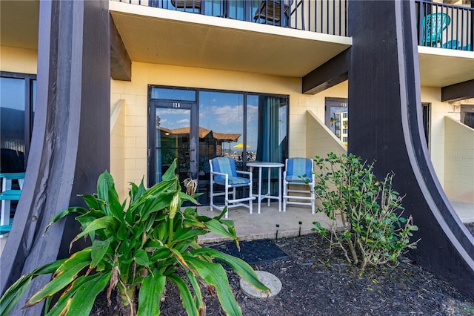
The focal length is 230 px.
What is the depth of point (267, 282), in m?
1.815
